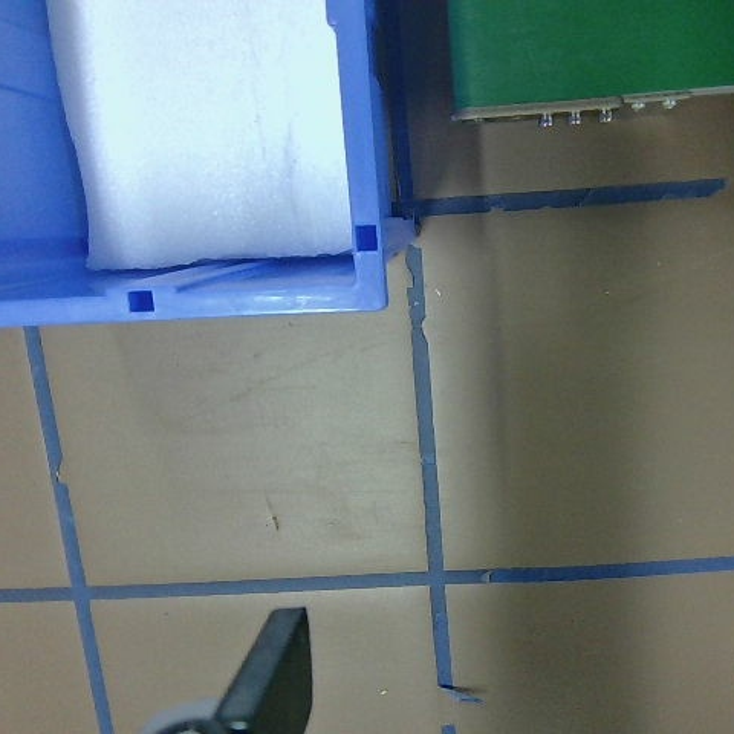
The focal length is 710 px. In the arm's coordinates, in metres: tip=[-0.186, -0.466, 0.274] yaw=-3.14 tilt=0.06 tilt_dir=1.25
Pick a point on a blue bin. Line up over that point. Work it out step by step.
Blue bin: pixel (31, 279)
Spot straight below the gripper: (497, 386)
Gap right in the image ≈ -0.234 m
Gap up in the image ≈ 0.074 m
Image right, in the arm's axes = (cos(yaw), sin(yaw)) = (cos(-3.14), sin(-3.14)) = (-1.000, -0.002)
Image up, in the arm's axes = (-sin(yaw), cos(yaw)) = (0.002, -1.000)
Move = gap right × image right + gap up × image up = -0.234 × (-1.000, -0.002) + 0.074 × (0.002, -1.000) = (0.234, -0.074) m
Target = tip + move = (-0.186, -0.466) + (0.234, -0.074) = (0.048, -0.540) m
Length of the move = √(0.234² + (-0.074)²) = 0.245 m
Lined up already (within 0.02 m)? 0.245 ≥ 0.02, so no
